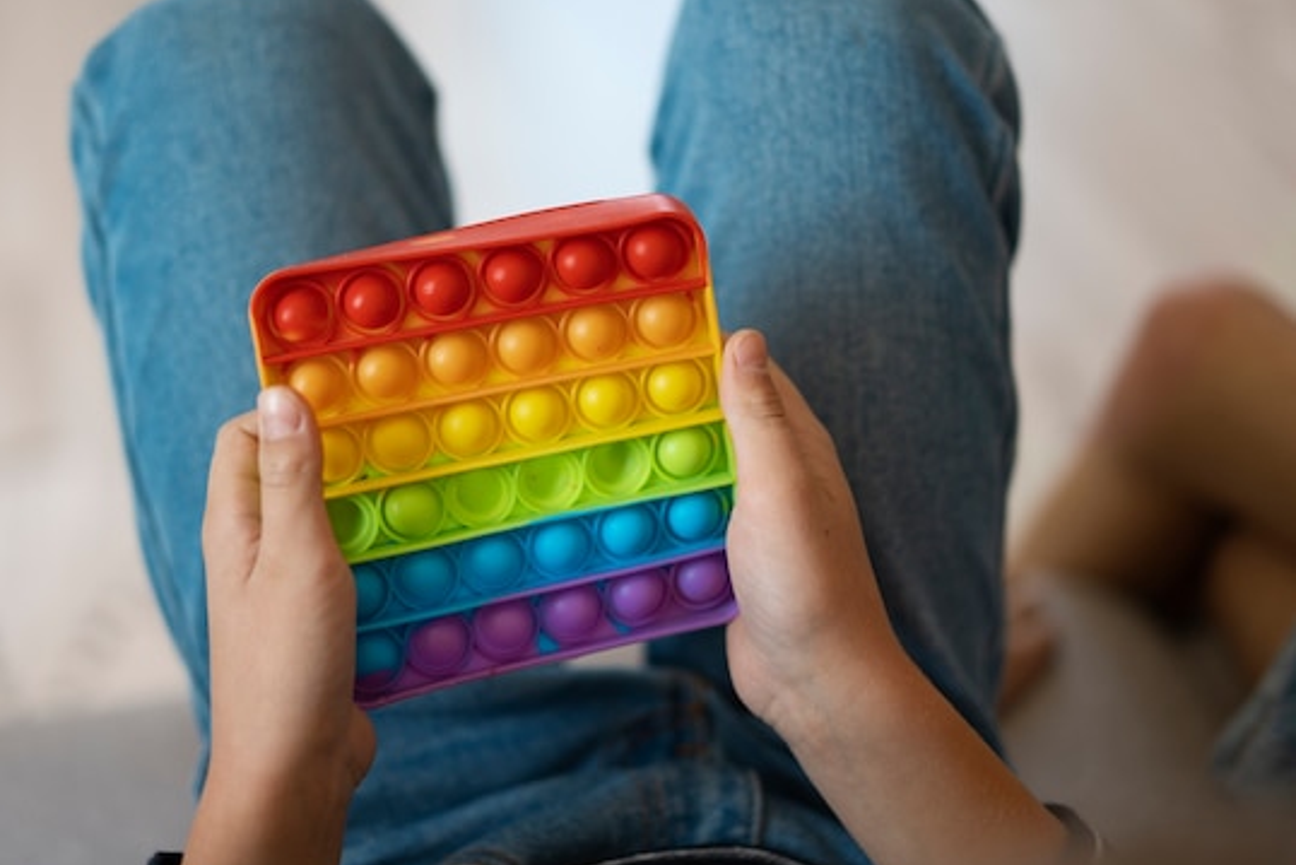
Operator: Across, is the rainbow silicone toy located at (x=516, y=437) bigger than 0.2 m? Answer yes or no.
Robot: no
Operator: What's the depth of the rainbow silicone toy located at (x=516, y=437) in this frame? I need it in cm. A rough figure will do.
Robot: 59 cm
